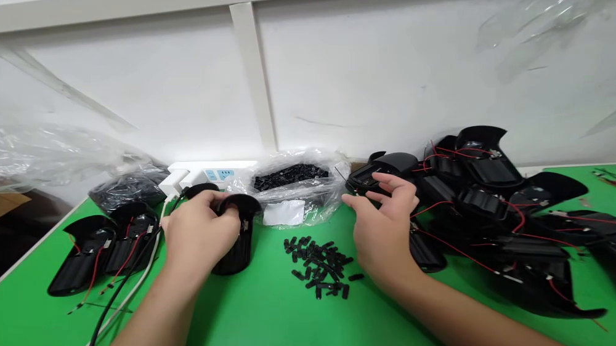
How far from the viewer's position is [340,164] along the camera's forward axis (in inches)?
13.29

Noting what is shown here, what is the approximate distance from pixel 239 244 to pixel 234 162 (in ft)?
0.698

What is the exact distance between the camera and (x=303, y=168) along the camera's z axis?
15.90 inches

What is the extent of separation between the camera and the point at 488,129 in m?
0.364

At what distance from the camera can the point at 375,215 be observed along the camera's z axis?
7.77 inches

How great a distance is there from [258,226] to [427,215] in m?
0.257

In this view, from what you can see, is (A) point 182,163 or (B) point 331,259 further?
(A) point 182,163

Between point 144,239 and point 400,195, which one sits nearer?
point 400,195

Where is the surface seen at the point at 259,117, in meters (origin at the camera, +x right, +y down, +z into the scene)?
(-0.080, -0.116, 0.316)

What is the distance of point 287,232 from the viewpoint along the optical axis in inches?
11.76

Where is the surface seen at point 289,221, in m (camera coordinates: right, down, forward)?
(-0.031, 0.106, 0.312)

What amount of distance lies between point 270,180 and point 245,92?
0.628ft

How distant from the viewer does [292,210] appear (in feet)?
1.034

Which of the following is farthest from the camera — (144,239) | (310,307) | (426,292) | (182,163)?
(182,163)

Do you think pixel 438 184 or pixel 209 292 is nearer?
pixel 209 292

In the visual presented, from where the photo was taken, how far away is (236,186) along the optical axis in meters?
0.286

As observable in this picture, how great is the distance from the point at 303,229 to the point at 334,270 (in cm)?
8.7

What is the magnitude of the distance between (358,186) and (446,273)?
7.23 inches

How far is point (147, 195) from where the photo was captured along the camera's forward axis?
311mm

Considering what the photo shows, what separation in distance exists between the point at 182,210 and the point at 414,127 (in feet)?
1.366

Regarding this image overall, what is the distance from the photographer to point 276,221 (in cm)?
31.1

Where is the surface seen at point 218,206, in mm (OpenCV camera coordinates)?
(-108, 53, 217)

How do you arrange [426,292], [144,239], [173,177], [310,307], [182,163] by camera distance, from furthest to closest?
[182,163]
[173,177]
[144,239]
[310,307]
[426,292]
